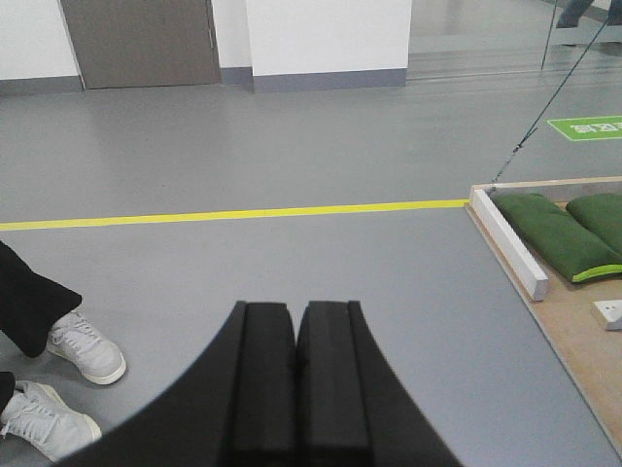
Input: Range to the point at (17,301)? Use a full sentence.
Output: The range from the camera to the point at (17,301) is 41 inches.
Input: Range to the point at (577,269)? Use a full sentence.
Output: The range from the camera to the point at (577,269) is 52 inches.
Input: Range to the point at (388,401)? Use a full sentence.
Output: The range from the camera to the point at (388,401) is 4 inches.
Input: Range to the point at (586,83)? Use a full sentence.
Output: The range from the camera to the point at (586,83) is 110 inches.
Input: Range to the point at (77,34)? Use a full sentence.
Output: The range from the camera to the point at (77,34) is 119 inches.
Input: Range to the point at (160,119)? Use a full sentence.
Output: The range from the camera to the point at (160,119) is 106 inches.
